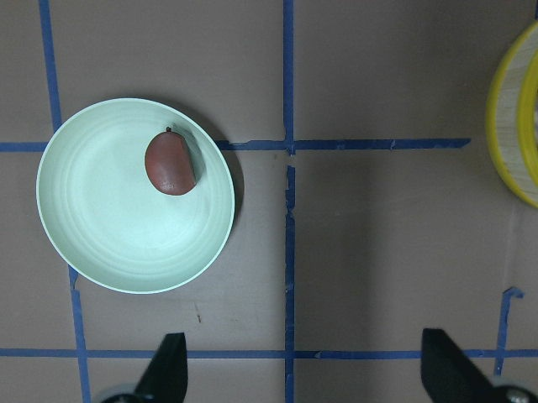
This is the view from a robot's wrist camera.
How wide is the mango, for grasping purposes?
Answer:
Approx. 4.2 cm.
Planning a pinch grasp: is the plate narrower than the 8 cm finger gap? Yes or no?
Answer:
No.
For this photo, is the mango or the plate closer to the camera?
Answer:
The mango.
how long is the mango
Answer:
Approx. 6.0 cm.
